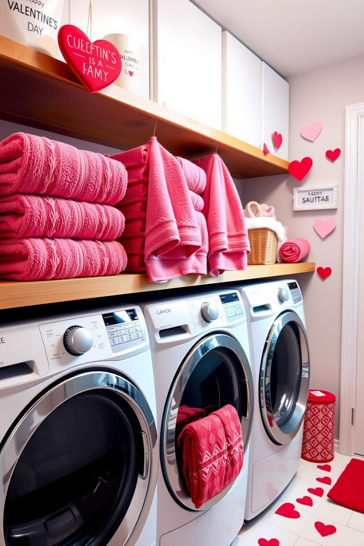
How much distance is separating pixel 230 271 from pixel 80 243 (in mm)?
735

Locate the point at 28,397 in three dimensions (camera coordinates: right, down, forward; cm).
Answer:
(-32, 26, 83)

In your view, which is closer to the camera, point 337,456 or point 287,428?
point 287,428

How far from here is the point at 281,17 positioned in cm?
179

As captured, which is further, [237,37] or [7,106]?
[237,37]

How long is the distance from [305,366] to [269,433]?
464 millimetres

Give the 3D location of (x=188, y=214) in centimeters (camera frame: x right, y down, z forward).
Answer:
(2, -18, 124)

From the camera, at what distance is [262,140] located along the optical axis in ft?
6.95

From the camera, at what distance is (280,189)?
250cm

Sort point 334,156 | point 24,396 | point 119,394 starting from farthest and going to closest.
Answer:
point 334,156 → point 119,394 → point 24,396

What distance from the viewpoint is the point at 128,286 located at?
1134 mm

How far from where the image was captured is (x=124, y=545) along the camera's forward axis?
41.7 inches

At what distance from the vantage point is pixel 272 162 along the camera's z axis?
7.05ft

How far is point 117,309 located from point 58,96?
25.5 inches

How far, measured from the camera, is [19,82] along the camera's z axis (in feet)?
3.47

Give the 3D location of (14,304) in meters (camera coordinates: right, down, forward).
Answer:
(-0.36, 0.07, 0.86)

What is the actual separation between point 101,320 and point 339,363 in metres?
1.79

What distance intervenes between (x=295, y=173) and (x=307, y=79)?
1.84ft

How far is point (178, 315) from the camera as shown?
1.25 metres

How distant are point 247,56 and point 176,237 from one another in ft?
4.44

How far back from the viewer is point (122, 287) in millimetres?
1114

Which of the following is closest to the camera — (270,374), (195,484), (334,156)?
(195,484)
